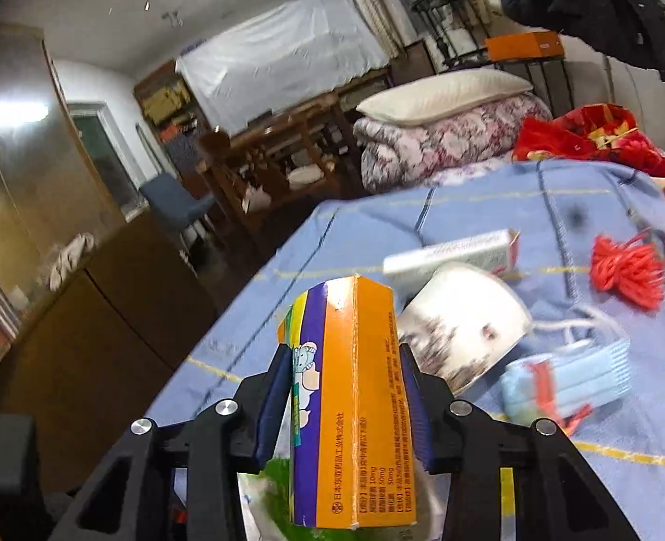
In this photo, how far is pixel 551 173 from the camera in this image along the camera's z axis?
30.3 centimetres

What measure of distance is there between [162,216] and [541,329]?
8.112ft

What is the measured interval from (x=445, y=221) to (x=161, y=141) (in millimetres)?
3401

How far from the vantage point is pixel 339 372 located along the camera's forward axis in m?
0.099

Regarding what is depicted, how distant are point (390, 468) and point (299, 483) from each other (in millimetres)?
29

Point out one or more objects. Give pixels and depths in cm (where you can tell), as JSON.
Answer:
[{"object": "paper cup", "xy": [464, 330], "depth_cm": 15.0}, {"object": "red tassel", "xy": [627, 272]}, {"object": "orange carton", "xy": [363, 407], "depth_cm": 8.9}, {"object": "blue face mask", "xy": [570, 378], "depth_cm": 9.9}]

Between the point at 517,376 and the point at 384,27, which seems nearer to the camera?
the point at 517,376

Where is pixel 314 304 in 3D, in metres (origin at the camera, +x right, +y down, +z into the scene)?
(-0.008, 0.014, 0.125)

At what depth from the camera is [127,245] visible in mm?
908

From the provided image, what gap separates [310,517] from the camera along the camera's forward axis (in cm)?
6.5

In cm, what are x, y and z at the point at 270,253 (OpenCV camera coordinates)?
(-27.5, -7.5, 129.1)

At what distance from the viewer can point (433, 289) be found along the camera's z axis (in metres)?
0.185

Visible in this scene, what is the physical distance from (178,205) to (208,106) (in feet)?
3.758

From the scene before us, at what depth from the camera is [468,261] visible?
0.199 m

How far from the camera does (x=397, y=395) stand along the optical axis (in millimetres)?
99

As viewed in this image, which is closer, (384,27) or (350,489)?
(350,489)

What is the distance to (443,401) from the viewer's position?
80mm

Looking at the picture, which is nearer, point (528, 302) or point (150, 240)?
point (528, 302)
